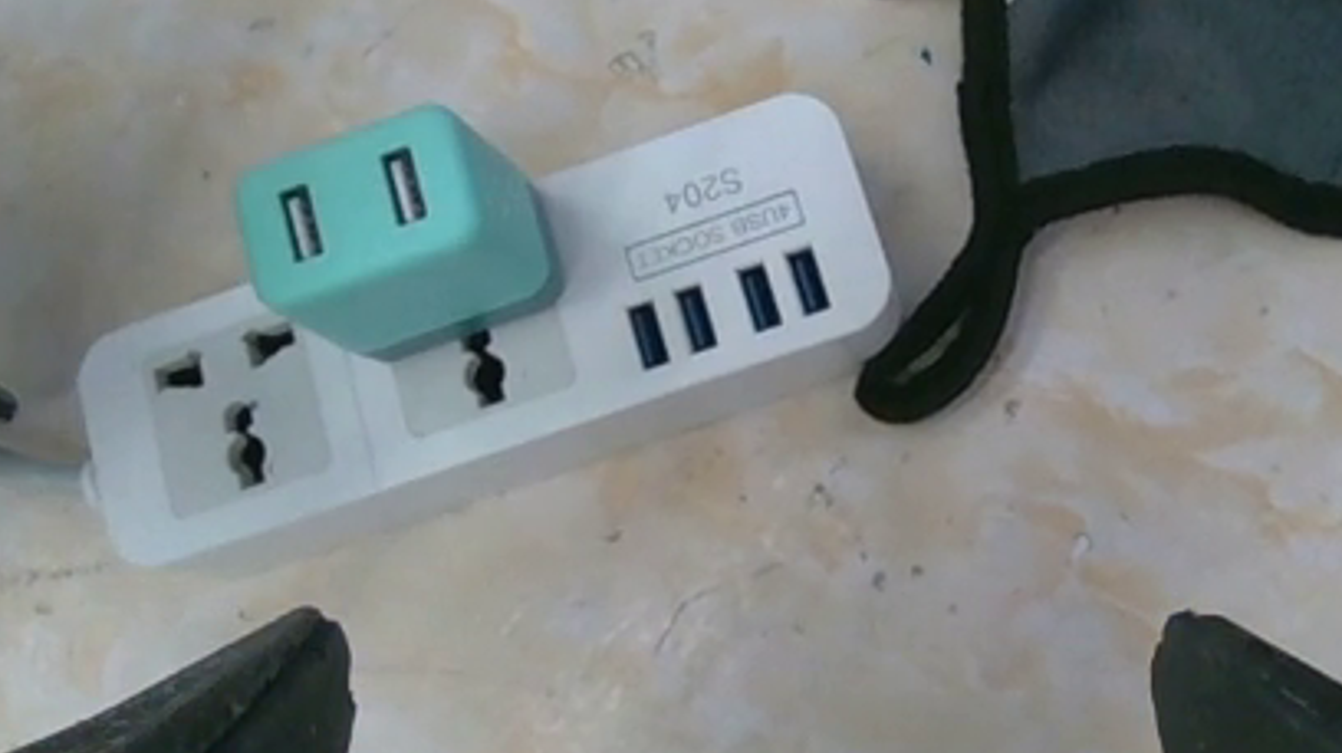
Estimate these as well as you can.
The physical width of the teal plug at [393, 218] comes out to 4.8 cm.
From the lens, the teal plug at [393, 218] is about 22.3 cm away.
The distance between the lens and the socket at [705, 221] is 26.4 cm.
